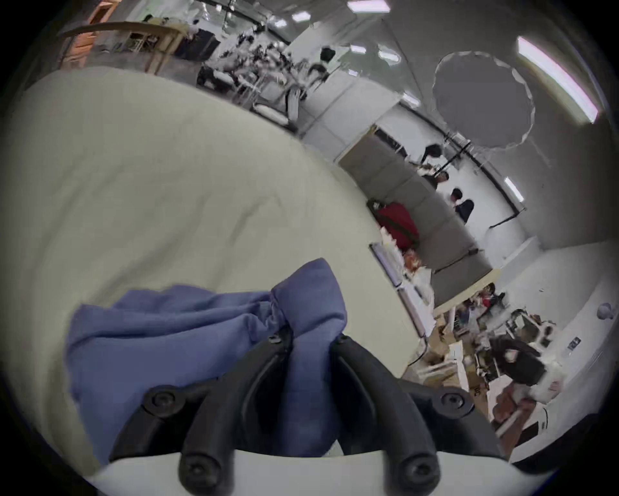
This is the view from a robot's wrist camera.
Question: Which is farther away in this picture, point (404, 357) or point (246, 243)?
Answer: Point (404, 357).

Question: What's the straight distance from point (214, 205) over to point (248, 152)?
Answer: 236 millimeters.

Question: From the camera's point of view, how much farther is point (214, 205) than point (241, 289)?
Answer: 41 millimeters.

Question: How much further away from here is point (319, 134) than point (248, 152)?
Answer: 2377 millimeters.

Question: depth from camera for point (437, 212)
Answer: 761 millimeters.

